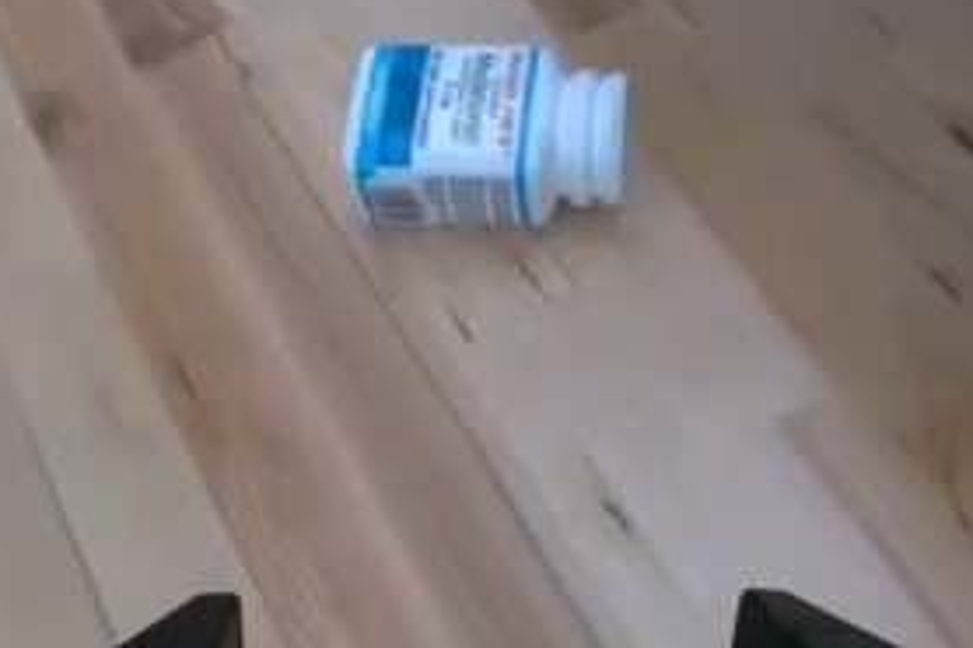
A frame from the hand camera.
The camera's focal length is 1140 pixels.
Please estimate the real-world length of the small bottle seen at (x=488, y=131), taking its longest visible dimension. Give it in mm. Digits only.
82
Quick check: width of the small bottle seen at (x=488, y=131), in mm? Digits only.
52
